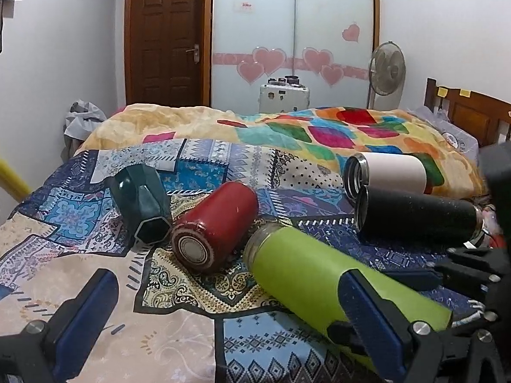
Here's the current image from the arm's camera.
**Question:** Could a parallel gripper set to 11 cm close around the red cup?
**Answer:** Yes.

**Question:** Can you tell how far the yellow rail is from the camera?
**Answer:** 97.0 cm.

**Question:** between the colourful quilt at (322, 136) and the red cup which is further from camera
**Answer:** The colourful quilt.

